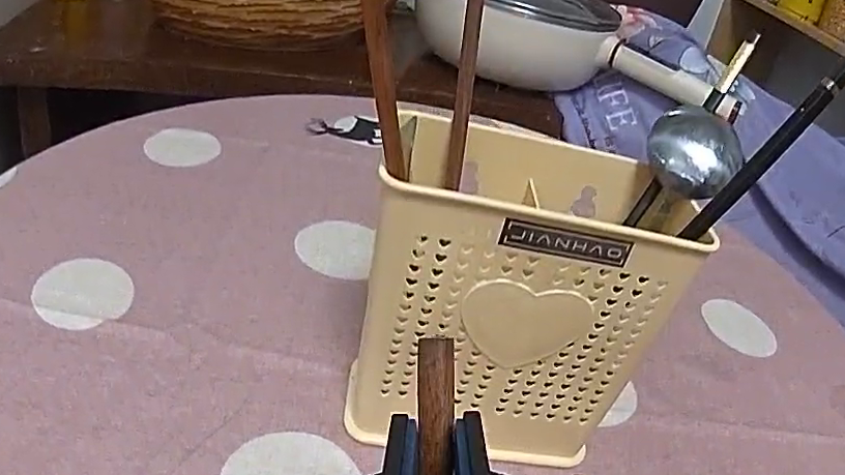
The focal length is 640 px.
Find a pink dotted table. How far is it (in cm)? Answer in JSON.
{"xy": [79, 431], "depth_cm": 27.7}
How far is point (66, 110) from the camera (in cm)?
71.5
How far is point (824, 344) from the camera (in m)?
0.488
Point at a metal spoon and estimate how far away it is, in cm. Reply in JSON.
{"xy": [693, 167], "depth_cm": 27.2}
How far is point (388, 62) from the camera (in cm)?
21.0
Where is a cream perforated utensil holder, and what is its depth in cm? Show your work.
Position in the image: (522, 315)
Endpoints: (371, 274), (668, 316)
Size in pixels = √((668 - 371)² + (316 - 274)²) = 300 px
Physical size ≈ 13.0 cm
Depth = focal length · physical size / size in pixels = 640 · 13.0 / 300 = 27.7 cm
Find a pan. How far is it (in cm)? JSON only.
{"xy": [522, 21], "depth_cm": 71.7}
